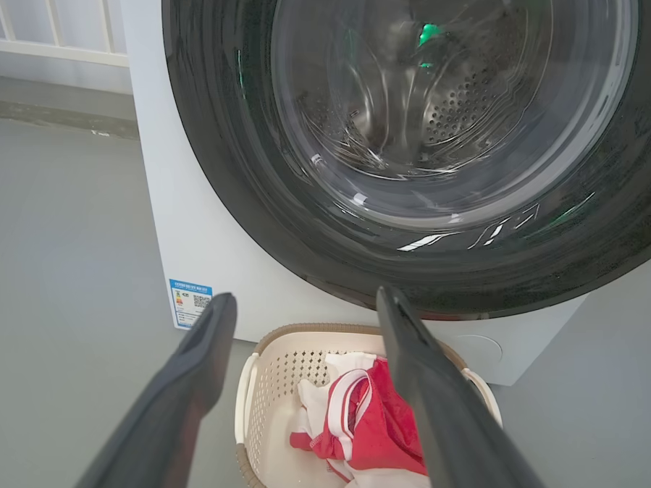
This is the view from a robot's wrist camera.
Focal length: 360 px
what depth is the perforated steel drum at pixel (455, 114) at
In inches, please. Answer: about 13.9 inches
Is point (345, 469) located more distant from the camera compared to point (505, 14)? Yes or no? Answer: yes
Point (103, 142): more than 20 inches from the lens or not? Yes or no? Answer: yes
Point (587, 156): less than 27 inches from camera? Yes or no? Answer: yes
